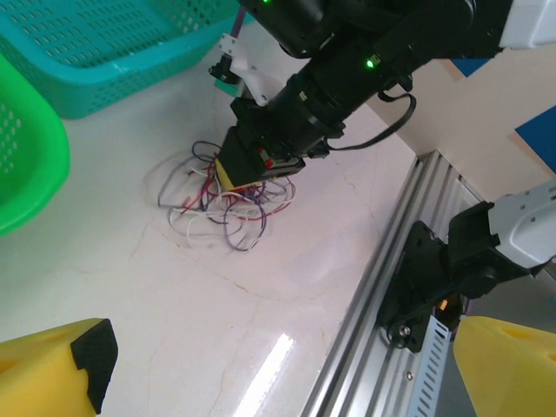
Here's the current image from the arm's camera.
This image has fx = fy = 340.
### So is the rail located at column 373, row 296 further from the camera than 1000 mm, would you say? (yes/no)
no

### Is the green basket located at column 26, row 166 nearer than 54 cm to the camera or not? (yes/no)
yes

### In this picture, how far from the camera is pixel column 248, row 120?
Its depth is about 28.3 cm.

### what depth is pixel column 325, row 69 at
About 25.1 cm from the camera.

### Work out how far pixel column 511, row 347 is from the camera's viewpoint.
Pixel column 511, row 347 sits about 7.2 cm away.

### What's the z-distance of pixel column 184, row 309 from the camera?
I'd say 31.0 cm.

